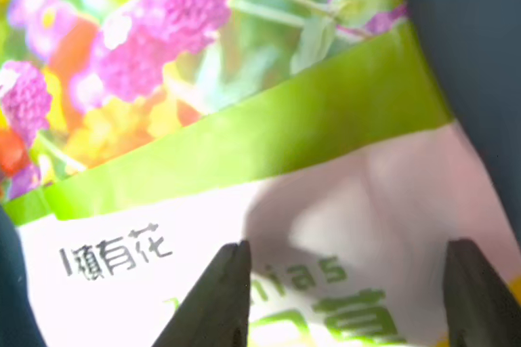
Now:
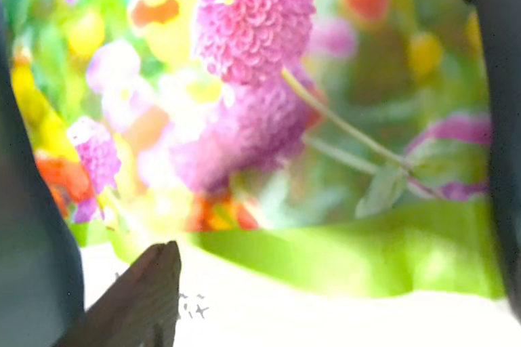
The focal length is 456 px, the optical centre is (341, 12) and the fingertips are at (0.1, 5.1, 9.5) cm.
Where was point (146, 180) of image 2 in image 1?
[79, 107]
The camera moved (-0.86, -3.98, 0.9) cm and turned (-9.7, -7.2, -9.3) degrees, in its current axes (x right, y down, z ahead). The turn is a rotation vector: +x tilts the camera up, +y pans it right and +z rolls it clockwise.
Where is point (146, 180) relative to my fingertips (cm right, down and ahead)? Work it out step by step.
Match in image 1: (79, 107)
Lens distortion: small
Without the rotation = (79, 107) rotated by (9.7, 7.2, 9.3) degrees = (148, -10)
Parallax in y = -10 - 180 = -190 px
Pixels from centre = -10 - 12 = -22 px
Depth = (focal length · move down - pixels from centre · move ahead) / parallax = (456 · (-3.98) - (-22) · 0.9) / (-190) = (-1814.88 - (-19.8)) / (-190) = -1795.08 / (-190) = 9.4 cm
Right of the camera ≈ -4.0 cm
Down from the camera ≈ 3.2 cm
From the fingertips = (right, down, depth) - fingertips = (-4.0, 3.2, 9.4) - (0.1, 5.1, 9.5) = (-4.1, -1.9, -0.1) cm
Between the fingers? maybe
